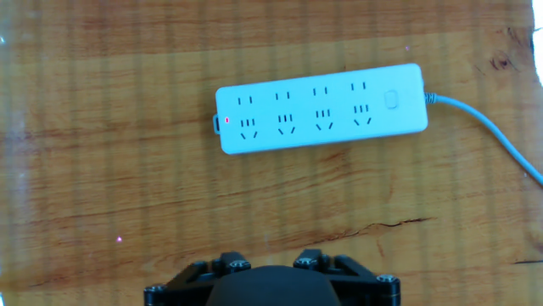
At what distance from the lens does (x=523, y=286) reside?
17.25 inches

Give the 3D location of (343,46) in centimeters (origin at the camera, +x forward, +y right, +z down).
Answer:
(45.5, 8.1, -13.3)

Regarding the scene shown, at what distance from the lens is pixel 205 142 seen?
1.491 feet

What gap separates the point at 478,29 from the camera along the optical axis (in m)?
0.451

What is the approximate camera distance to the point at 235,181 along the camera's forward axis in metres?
0.452

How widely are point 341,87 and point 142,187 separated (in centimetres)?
25.7

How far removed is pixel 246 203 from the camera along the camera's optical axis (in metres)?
0.450

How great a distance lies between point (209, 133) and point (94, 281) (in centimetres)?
21.9

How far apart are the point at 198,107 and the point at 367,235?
0.817 feet

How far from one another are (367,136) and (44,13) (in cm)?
41.3

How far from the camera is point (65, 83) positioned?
1.512ft

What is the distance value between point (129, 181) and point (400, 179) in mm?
318

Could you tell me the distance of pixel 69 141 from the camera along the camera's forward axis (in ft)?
1.503

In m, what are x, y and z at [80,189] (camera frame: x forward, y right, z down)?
(0.455, -0.230, 0.036)

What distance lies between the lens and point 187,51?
0.460m

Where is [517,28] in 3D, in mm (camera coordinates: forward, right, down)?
(450, 286, -152)

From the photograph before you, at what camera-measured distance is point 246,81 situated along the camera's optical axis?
1.499 feet

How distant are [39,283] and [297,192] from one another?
321mm
